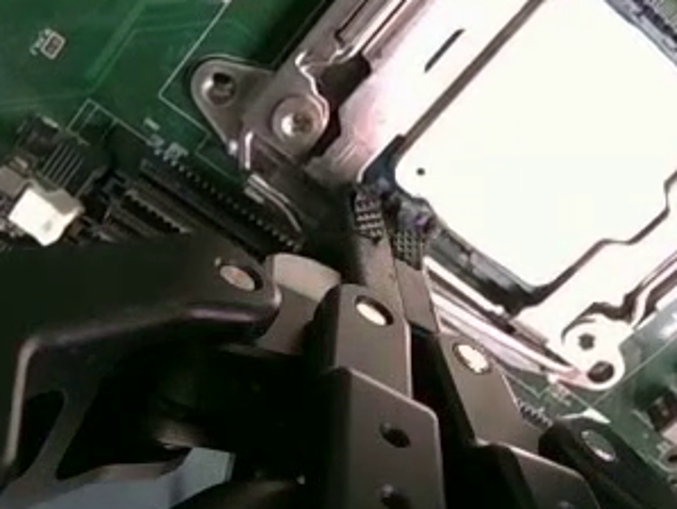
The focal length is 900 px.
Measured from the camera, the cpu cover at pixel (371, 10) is 13.8 cm away.
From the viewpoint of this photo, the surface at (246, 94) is 14.9 cm away.
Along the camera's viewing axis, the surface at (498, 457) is 10.2 cm out.
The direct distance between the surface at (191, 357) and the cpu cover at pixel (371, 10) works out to 6.2 cm.
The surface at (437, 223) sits 15.7 cm from the camera.
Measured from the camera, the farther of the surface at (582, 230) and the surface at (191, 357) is the surface at (582, 230).
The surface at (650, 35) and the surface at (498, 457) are 7.8 cm apart.
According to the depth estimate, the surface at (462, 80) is 14.3 cm from the camera.
